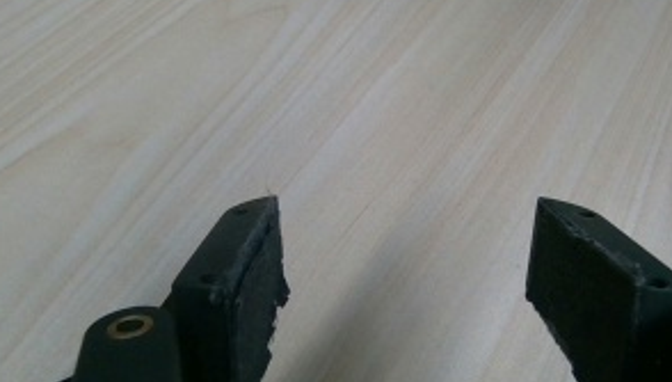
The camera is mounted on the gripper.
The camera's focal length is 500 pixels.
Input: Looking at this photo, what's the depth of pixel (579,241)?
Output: about 8.2 cm
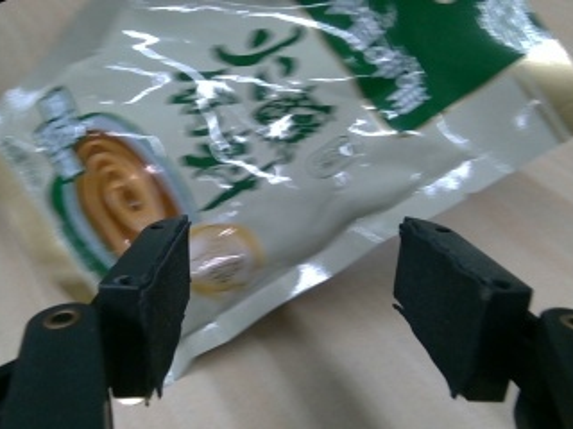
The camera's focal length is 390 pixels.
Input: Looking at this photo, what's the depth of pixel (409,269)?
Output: about 9.5 cm
